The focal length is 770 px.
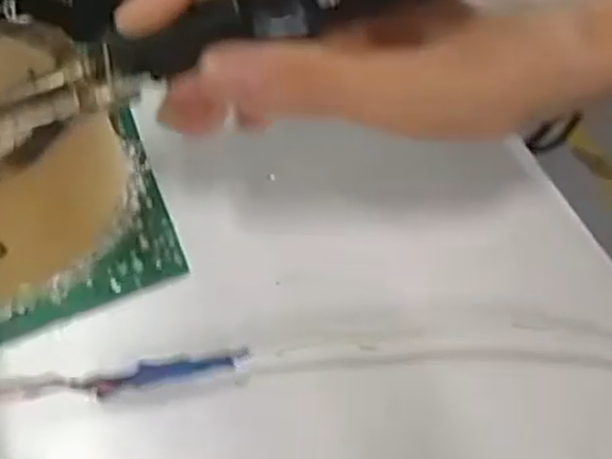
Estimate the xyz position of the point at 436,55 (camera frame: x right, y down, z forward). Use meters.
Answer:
(0.039, -0.052, 0.226)

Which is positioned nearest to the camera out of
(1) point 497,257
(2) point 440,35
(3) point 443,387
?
(2) point 440,35

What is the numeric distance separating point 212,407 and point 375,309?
0.208 ft

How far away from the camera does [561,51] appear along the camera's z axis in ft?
0.778

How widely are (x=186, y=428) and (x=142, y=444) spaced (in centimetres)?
1.5

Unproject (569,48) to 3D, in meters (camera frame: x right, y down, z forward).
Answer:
(0.085, -0.058, 0.238)

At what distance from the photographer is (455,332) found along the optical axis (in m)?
0.268

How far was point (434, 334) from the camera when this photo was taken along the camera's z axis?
26.9 cm

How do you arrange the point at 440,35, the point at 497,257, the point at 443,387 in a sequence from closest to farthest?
the point at 440,35 < the point at 443,387 < the point at 497,257

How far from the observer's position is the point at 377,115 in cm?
23.1

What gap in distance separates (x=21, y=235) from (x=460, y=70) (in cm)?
16.2

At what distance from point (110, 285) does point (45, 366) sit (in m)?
0.036

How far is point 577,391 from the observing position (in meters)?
0.252

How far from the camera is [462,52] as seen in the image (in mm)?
227

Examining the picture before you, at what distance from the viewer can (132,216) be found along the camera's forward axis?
12.60 inches

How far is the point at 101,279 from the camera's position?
30.0 centimetres

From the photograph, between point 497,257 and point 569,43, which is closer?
point 569,43

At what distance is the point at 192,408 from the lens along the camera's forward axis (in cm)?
26.6

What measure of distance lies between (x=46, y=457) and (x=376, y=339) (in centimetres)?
11.1

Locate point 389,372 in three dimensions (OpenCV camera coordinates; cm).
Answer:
(2.8, 4.7, 26.4)

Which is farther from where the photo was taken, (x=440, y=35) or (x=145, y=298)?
(x=145, y=298)

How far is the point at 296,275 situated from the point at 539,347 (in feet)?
0.293

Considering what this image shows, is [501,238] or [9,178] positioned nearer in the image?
[9,178]
